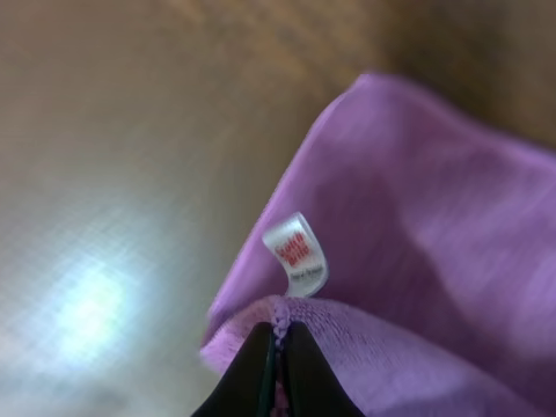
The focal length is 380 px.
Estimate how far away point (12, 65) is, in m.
0.174
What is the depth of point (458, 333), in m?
0.198
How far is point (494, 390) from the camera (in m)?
0.200
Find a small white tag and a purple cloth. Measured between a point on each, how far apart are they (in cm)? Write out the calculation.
Small white tag: pixel (291, 242), depth ≈ 18.2 cm
Purple cloth: pixel (481, 320), depth ≈ 19.9 cm
Offset across the image ≈ 11.1 cm
Depth offset = 19.9 − 18.2 = 1.7 cm
Straight-line distance = √(offset across the image² + depth offset²) = √(11.1² + 1.7²) = 11.2 cm
